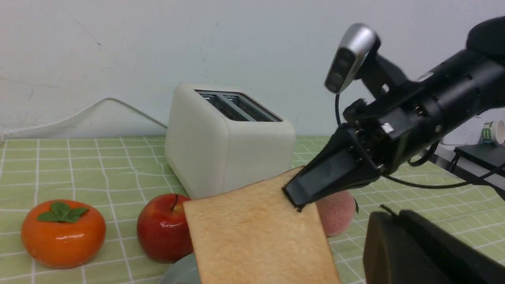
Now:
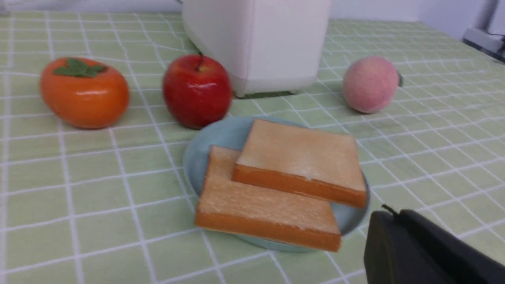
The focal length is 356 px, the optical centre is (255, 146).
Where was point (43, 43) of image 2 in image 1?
[31, 174]
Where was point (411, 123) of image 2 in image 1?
hidden
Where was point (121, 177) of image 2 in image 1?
out of view
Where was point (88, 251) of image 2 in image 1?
out of view
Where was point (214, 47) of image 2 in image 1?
[188, 180]
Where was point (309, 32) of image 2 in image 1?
[271, 168]
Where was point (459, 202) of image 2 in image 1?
out of view
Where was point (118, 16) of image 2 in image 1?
[104, 142]
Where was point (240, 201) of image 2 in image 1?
out of view
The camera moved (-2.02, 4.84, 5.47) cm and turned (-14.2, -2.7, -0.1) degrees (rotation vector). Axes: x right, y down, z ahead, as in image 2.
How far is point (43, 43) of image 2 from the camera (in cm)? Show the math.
In image 1: (31, 174)
Lens distortion: small
Without the rotation = (31, 174) rotated by (14.2, 2.7, 0.1) degrees = (51, 85)
Disparity in y = 85 − 43 = 42 px
Pixels from centre = 85 − 146 = -61 px
Depth = (focal length × move down − pixels from centre × move ahead) ÷ disparity = (356 × 4.84 − (-61) × 5.47) ÷ 42 = (1723.04 − (-333.67)) ÷ 42 = 2056.71 ÷ 42 = 49.0 cm
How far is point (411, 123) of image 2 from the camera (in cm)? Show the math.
In image 1: hidden, so can't triangulate
Depth ≈ 51.6 cm
